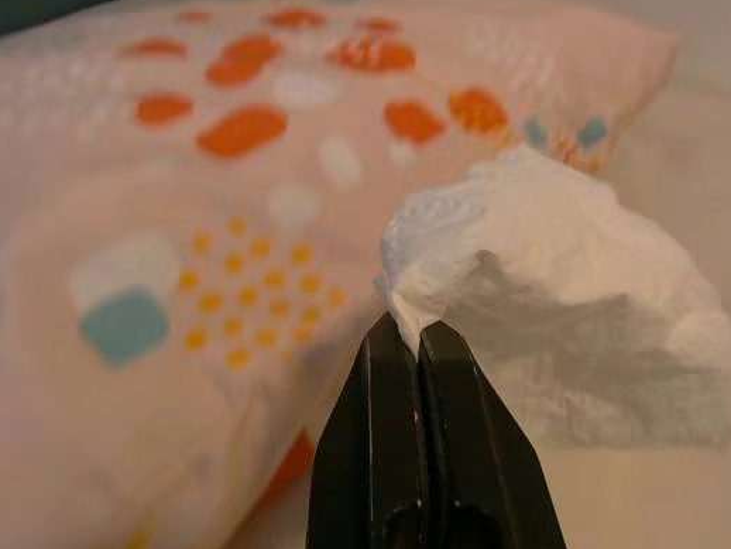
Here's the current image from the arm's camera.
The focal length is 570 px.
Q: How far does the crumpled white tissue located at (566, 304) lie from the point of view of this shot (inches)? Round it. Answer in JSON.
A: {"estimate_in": 5}
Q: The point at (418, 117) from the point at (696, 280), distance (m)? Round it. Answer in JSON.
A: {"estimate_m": 0.15}
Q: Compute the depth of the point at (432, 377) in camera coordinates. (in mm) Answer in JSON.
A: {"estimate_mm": 82}
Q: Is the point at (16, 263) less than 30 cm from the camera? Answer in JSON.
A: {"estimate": true}
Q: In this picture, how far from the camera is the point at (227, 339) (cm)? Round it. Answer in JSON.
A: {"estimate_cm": 19}
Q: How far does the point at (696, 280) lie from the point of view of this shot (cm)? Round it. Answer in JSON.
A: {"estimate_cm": 13}
